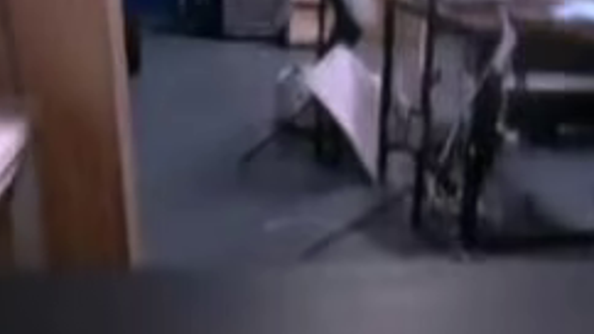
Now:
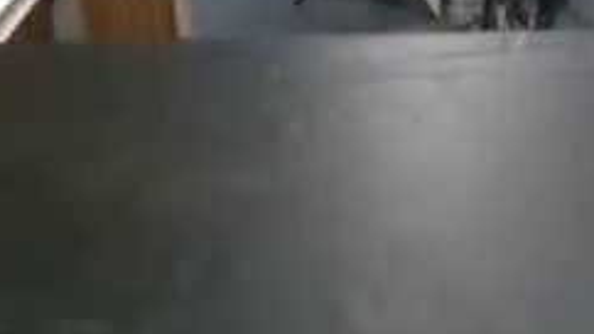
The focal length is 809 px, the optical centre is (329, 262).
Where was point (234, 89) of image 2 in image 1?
[175, 318]
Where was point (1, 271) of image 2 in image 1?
out of view
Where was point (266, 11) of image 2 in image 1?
[212, 170]
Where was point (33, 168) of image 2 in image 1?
out of view
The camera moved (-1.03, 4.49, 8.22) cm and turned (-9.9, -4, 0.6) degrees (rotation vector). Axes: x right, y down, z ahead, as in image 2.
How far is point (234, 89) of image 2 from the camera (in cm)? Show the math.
In image 1: (175, 318)
Lens distortion: small
With the camera's turn undone = (175, 318) rotated by (9.9, 4, -0.6) degrees = (232, 179)
Shift in y = 179 - 89 = 90 px
Pixels from centre = 179 - 262 = -83 px
Depth = (focal length * move down - pixels from centre * move ahead) / shift = (809 * 4.49 - (-83) * 8.22) / 90 = (3632.41 - (-682.26)) / 90 = 4314.67 / 90 = 47.9 cm
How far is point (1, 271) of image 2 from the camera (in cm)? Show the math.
In image 1: out of view, so can't triangulate
Depth ≈ 32.7 cm
